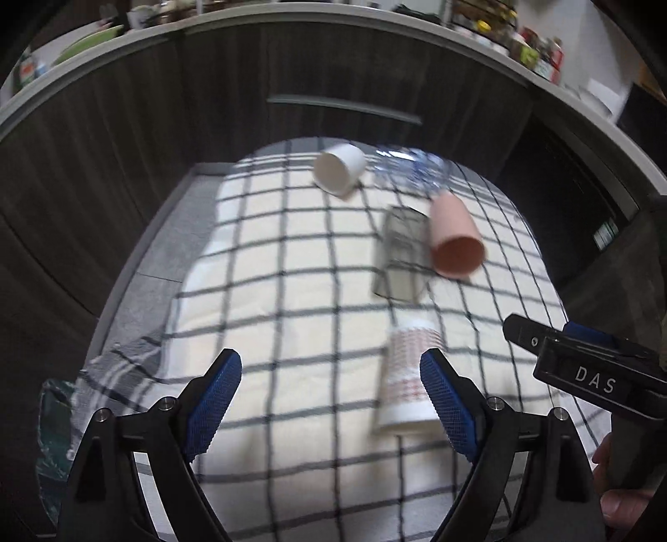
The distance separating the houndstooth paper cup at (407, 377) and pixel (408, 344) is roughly 3.3 cm.
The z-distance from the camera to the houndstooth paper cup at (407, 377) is 18.3 cm.
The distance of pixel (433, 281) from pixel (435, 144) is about 84.1 cm.
